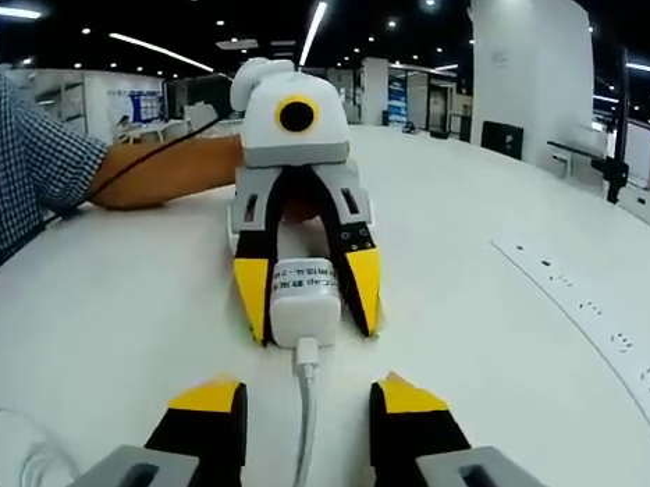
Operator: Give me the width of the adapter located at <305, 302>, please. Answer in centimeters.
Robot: About 3.4 centimeters.
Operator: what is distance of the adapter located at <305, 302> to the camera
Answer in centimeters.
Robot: About 14.1 centimeters.
